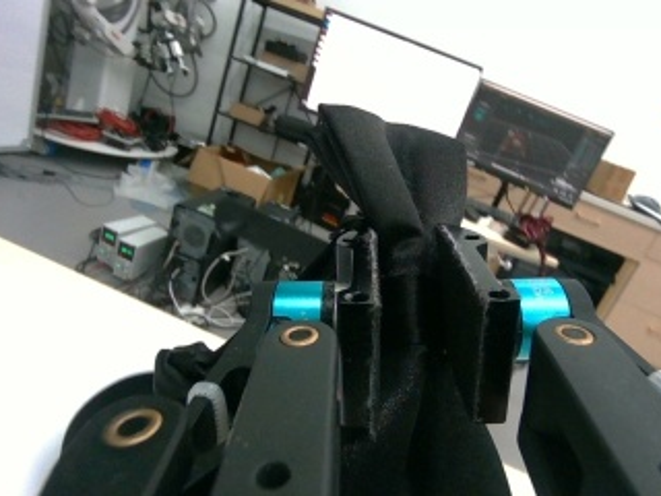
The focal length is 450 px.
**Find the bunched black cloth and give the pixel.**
393,187

